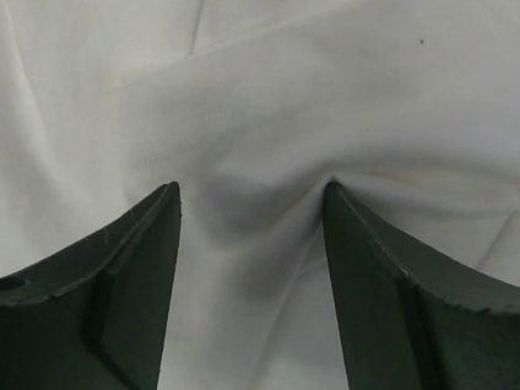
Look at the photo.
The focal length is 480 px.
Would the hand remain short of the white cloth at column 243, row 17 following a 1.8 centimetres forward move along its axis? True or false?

True

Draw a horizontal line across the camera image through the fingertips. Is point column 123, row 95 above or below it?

Above

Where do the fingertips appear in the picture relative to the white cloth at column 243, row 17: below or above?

Below

